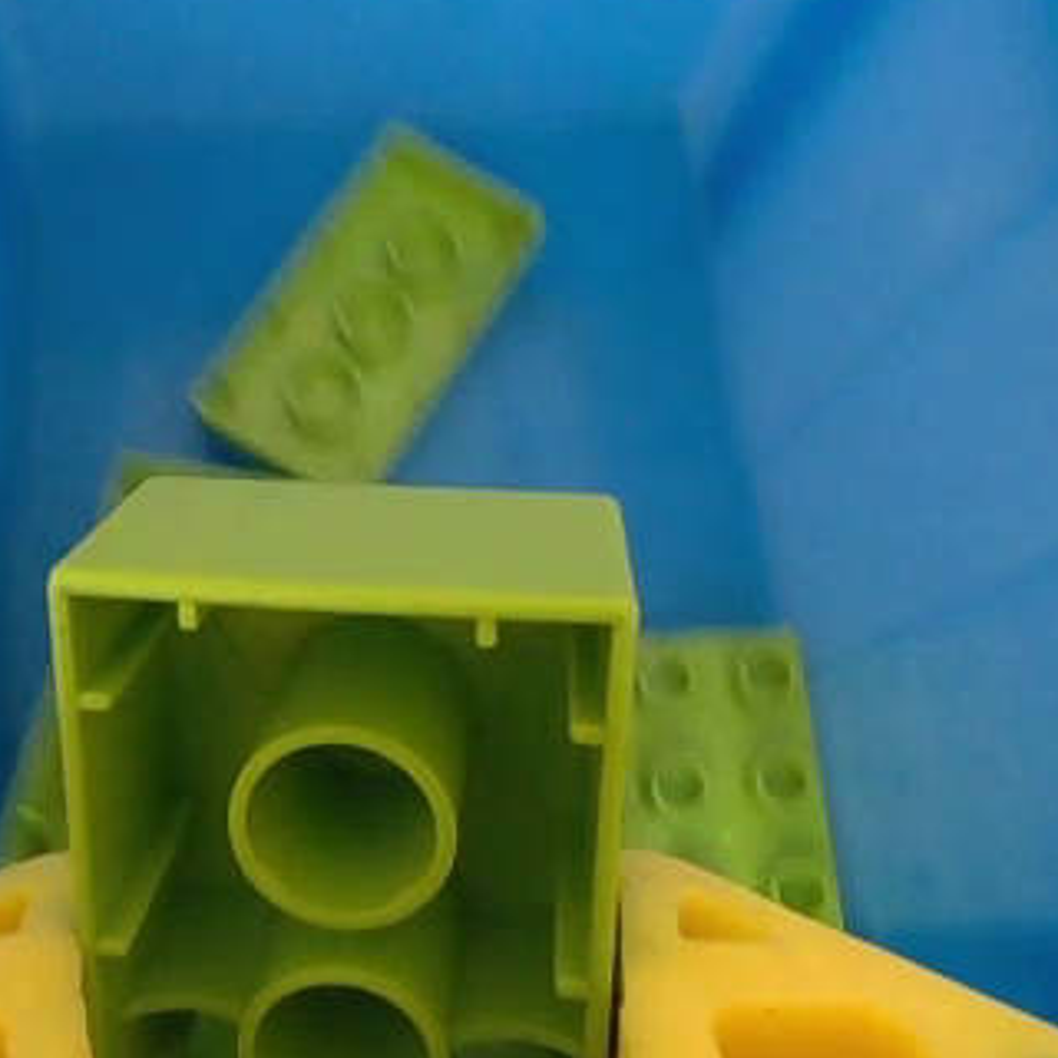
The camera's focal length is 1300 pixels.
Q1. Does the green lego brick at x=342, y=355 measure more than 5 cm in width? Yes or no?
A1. no

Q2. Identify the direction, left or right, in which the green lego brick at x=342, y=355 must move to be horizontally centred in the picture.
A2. right

